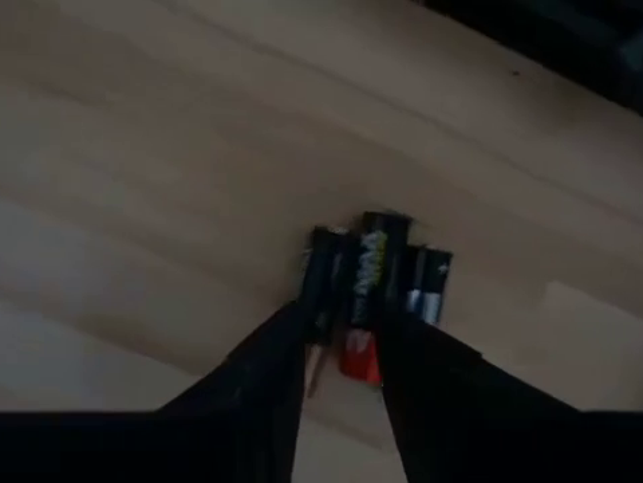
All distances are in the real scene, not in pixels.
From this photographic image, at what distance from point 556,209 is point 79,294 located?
15.5 centimetres

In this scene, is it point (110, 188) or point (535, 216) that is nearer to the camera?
point (110, 188)

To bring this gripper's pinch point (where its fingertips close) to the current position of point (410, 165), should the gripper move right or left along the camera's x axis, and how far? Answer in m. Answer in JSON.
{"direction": "right", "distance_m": 0.023}

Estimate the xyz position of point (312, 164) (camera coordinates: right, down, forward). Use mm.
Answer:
(-3, -24, 135)

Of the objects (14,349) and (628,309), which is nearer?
(14,349)

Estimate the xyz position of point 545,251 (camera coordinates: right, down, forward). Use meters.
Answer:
(0.075, 0.003, 0.148)

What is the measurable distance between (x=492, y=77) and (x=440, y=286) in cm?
7.1

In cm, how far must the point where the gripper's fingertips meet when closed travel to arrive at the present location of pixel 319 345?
2.5

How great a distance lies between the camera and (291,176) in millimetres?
134

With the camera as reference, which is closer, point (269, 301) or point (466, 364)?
point (466, 364)

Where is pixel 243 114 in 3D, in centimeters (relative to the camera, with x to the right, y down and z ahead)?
(-2.4, -3.9, 13.2)

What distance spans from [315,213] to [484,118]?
0.064 m

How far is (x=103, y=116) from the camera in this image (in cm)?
12.5

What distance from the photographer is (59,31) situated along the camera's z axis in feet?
0.402

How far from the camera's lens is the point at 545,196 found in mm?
148

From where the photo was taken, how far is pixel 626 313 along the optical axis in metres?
0.154

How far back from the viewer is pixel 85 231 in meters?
0.125

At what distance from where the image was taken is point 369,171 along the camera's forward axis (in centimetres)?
13.8

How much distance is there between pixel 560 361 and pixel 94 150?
0.541 feet

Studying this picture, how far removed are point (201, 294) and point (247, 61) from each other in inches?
2.86

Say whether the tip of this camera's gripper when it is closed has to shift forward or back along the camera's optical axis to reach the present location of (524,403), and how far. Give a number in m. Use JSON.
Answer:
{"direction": "back", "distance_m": 0.050}

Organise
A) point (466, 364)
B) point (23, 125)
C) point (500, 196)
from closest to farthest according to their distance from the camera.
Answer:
point (466, 364) < point (23, 125) < point (500, 196)

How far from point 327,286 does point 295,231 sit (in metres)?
0.021

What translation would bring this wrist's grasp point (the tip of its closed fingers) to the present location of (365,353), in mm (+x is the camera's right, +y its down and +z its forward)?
(8, 13, 17)

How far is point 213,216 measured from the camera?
131 millimetres

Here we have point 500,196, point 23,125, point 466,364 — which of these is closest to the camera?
point 466,364

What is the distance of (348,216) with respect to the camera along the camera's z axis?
0.138 m
